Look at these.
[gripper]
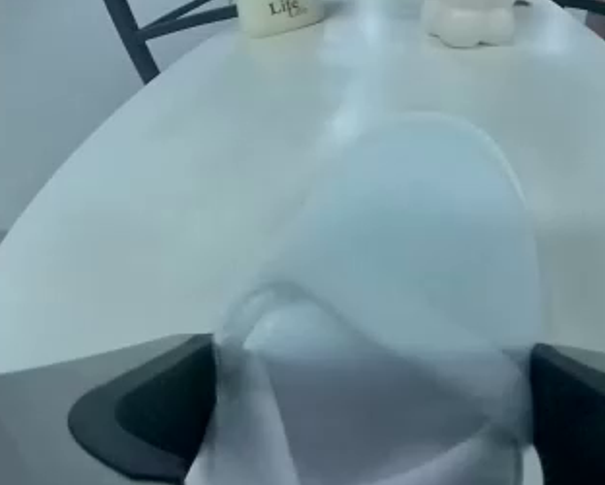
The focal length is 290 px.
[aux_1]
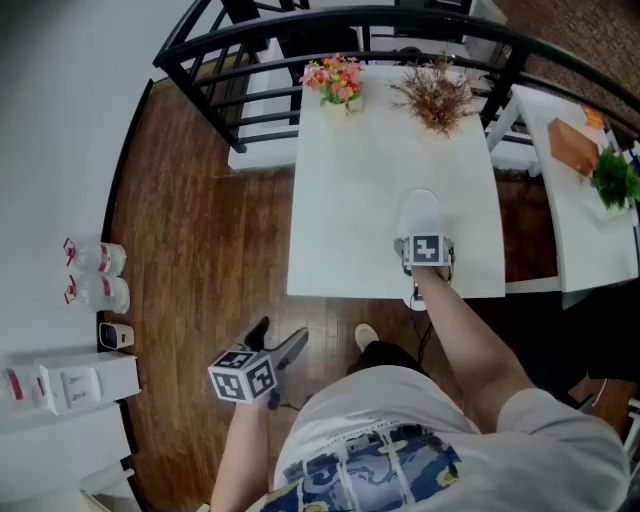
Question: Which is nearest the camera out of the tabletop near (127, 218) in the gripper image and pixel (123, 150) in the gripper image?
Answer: The tabletop near (127, 218) in the gripper image

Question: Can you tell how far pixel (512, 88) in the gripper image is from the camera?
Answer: 7.4 in

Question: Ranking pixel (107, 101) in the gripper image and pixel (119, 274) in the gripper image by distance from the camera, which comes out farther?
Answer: Pixel (107, 101) in the gripper image

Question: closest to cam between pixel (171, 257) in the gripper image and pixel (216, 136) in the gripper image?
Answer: Pixel (171, 257) in the gripper image

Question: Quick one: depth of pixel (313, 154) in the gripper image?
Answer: 8.0 in

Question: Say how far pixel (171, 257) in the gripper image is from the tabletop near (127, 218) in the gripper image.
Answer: 3.1 in

